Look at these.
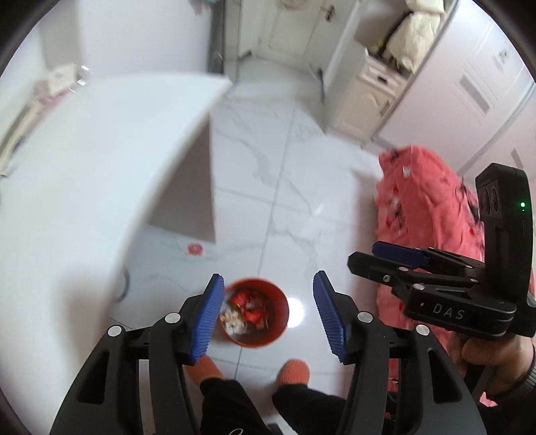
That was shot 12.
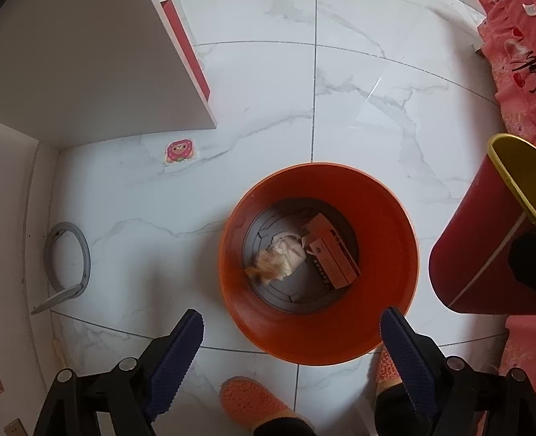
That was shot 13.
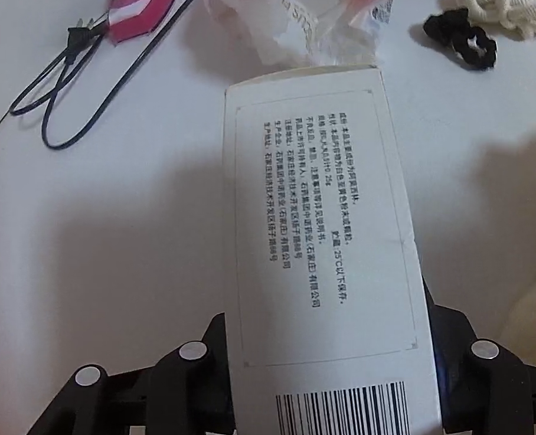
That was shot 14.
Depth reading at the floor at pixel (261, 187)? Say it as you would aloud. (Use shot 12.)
one thousand one hundred three millimetres
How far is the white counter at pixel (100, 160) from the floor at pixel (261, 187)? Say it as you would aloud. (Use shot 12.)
nine hundred sixty-two millimetres
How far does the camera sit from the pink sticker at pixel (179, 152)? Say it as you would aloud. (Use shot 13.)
five hundred fifty-one millimetres
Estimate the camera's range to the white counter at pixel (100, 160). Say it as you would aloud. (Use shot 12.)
one hundred sixty-eight millimetres
